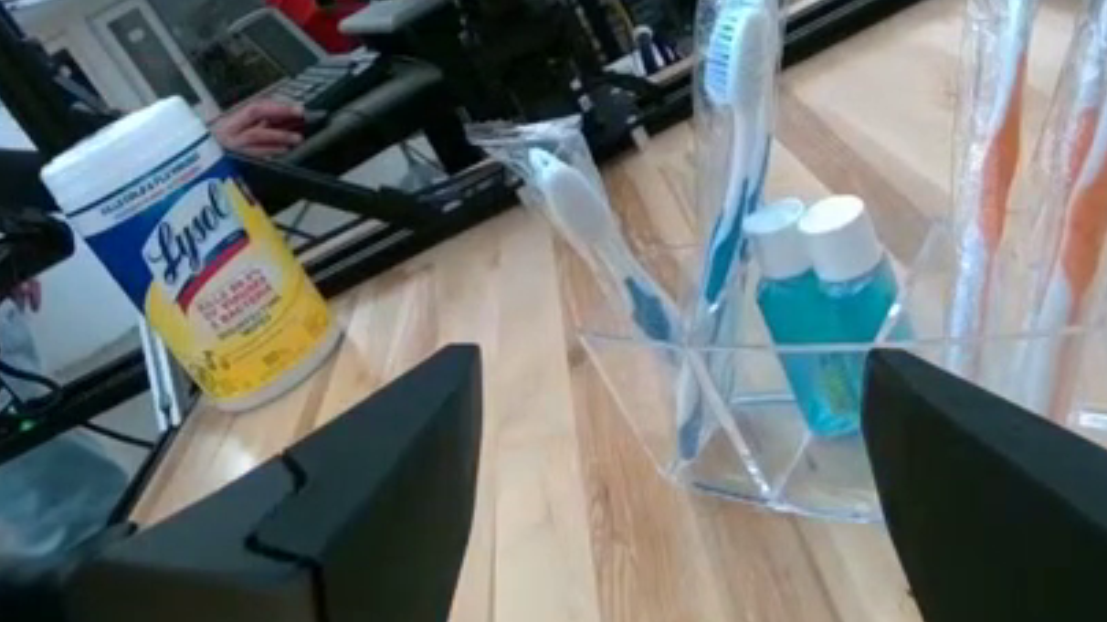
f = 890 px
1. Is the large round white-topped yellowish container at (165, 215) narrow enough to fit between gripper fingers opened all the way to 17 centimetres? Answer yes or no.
Yes.
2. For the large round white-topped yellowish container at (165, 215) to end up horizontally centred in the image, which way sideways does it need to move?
right
